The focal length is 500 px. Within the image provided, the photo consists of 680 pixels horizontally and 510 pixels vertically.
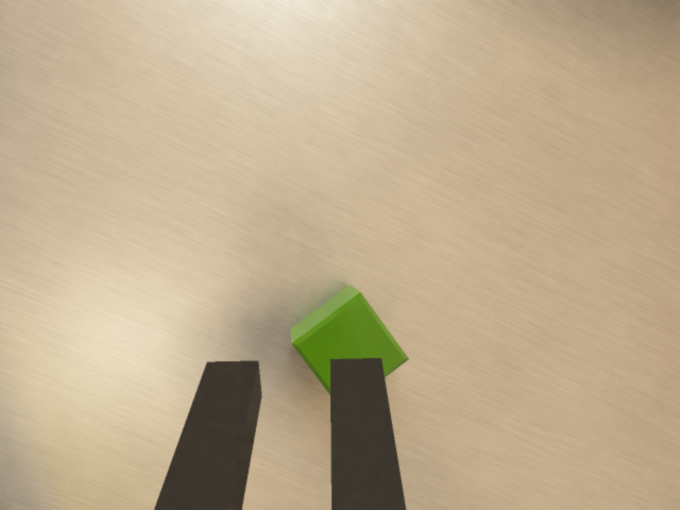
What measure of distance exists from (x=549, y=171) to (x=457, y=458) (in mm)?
126

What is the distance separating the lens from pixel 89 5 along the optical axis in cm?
18.4

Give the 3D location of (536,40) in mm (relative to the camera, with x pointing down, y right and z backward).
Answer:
(-88, 81, -204)

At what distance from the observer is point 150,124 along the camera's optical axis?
0.188 m

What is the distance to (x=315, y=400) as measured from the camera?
0.199 m

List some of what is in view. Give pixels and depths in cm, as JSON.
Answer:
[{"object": "cube", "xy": [344, 336], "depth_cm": 17.0}]

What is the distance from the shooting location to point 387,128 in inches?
7.81

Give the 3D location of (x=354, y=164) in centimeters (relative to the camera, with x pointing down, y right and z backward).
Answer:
(-3.6, 0.6, -19.7)

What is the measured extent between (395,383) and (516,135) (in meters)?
0.113

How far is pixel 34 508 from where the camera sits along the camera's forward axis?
0.189 meters

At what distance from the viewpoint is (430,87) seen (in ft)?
0.655

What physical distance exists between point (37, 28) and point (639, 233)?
0.252 metres

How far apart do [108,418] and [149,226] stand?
7.5 cm

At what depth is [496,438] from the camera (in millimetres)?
209

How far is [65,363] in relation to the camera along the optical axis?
0.188 m
